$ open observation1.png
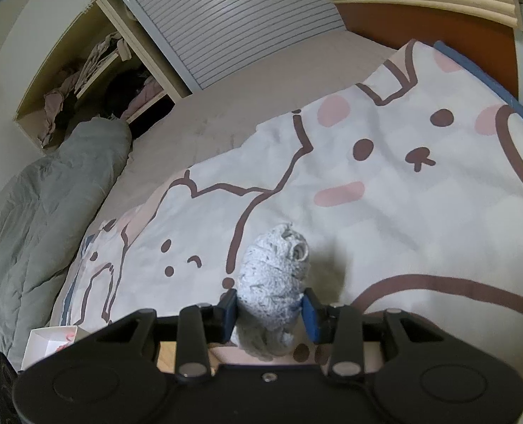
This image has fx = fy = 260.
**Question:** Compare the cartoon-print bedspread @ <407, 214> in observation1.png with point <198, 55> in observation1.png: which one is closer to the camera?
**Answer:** The cartoon-print bedspread @ <407, 214> in observation1.png.

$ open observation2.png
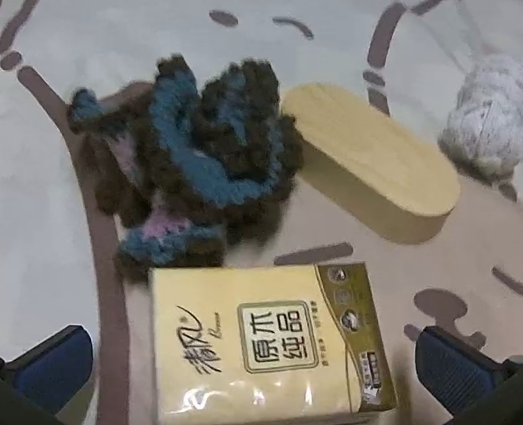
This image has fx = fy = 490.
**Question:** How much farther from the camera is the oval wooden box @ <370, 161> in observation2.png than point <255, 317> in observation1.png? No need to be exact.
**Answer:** 8cm.

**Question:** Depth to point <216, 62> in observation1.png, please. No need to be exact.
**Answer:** 83cm.

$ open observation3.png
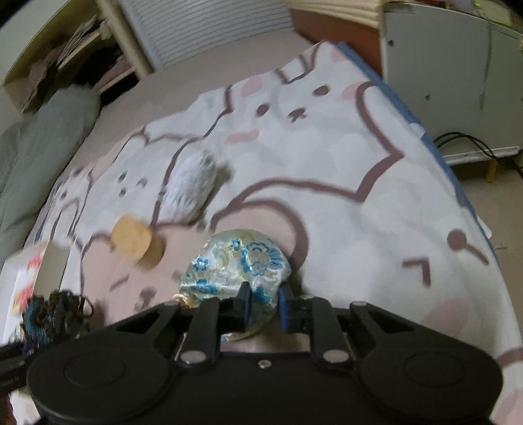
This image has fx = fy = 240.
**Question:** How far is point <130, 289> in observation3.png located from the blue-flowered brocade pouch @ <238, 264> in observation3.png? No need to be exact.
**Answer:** 16cm.

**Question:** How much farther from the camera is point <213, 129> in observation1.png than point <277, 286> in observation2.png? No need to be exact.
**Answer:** 39cm.

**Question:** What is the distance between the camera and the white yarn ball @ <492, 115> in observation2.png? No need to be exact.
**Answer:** 22cm.

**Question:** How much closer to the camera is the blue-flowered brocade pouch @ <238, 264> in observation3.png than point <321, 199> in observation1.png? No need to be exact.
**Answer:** 10cm.

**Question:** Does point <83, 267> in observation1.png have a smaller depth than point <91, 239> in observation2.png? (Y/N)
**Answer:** N.

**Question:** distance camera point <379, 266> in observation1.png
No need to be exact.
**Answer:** 17cm.

